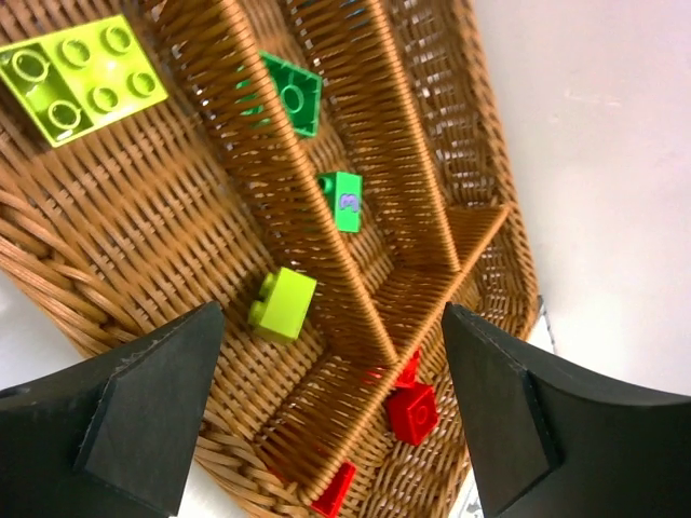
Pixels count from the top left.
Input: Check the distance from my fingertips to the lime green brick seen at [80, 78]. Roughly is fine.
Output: The lime green brick seen at [80, 78] is 12 cm away.
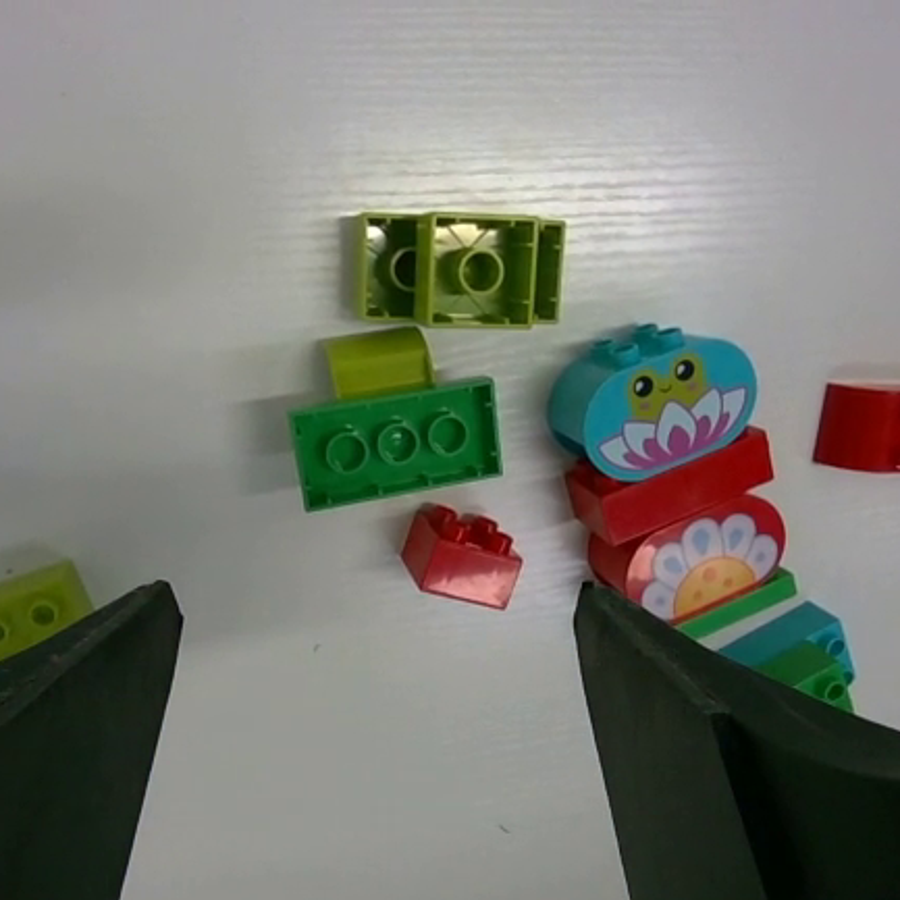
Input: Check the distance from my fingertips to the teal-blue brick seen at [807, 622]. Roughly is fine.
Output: The teal-blue brick seen at [807, 622] is 25 cm away.
